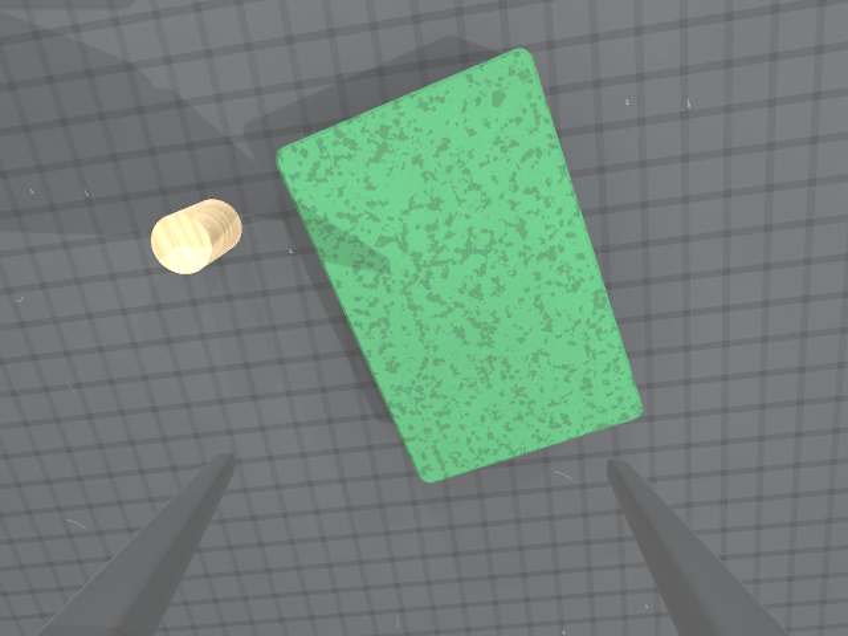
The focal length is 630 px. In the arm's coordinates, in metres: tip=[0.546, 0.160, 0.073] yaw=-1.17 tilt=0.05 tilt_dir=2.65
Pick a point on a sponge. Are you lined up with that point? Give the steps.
Sponge: pixel (465, 268)
Where the gripper would land: (435, 302)
Offset right in the picture ~ 0.009 m
Offset up in the picture ~ 0.010 m
Picture right, in the arm's axes = (cos(yaw), sin(yaw)) = (cos(-1.17), sin(-1.17)) = (0.390, -0.921)
Picture up, in the arm's axes = (-sin(yaw), cos(yaw)) = (0.921, 0.390)
Move = offset right * picture right + offset up * picture up = 0.009 * (0.390, -0.921) + 0.010 * (0.921, 0.390) = (0.013, -0.004) m
Goal = tip + move = (0.546, 0.160) + (0.013, -0.004) = (0.559, 0.156) m
Distance to move = sqrt(0.013**2 + (-0.004)**2) = 0.014 m
Lined up (within 0.02 m)? 0.014 < 0.02, so yes
